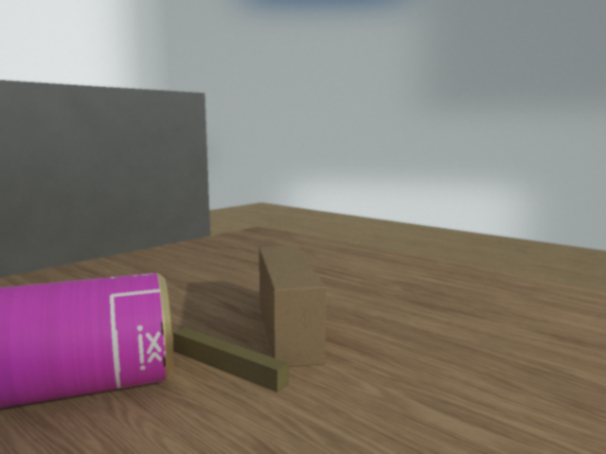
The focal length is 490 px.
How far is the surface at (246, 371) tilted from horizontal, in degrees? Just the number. 90
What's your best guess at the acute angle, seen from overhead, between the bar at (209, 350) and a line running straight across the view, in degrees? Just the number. 36
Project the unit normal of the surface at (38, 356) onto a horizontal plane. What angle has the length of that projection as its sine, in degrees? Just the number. 80
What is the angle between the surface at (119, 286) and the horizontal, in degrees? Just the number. 16
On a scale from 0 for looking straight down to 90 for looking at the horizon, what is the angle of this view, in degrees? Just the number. 79
